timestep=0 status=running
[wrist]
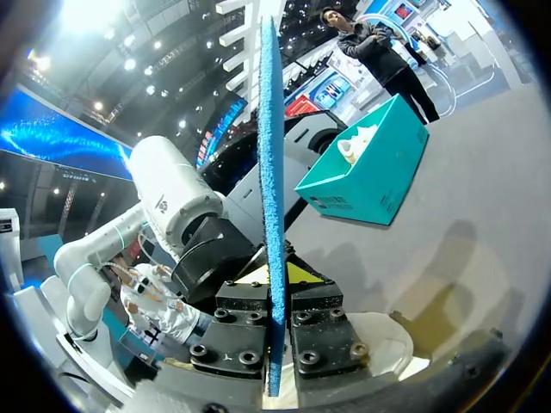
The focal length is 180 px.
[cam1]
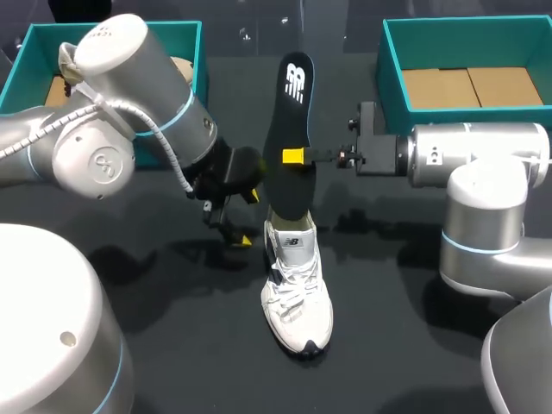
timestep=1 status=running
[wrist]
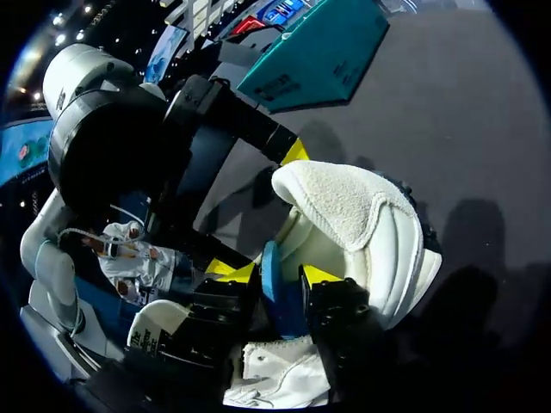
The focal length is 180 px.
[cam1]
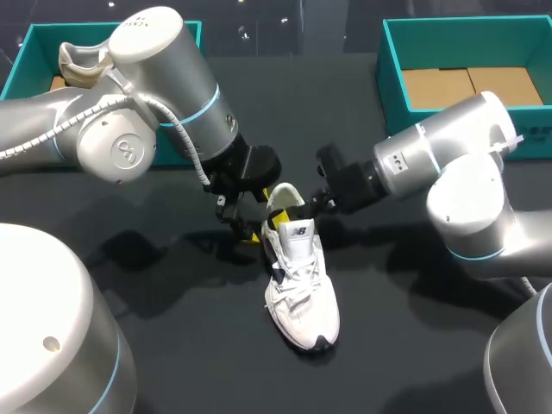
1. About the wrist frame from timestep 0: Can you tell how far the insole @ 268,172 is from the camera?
About 7 cm.
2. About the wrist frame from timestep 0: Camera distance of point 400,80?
About 112 cm.
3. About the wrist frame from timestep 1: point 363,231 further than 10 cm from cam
No.
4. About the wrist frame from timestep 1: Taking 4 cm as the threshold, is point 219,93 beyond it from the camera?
Yes.
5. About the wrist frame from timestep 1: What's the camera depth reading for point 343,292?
About 7 cm.
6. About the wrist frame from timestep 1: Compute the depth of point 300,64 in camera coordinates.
About 23 cm.
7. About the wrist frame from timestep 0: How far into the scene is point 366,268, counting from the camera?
About 29 cm.
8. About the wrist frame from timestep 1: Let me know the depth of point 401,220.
About 7 cm.
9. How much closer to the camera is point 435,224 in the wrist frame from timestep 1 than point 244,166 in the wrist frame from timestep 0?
256 cm.
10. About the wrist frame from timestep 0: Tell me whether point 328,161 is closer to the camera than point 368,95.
Yes.
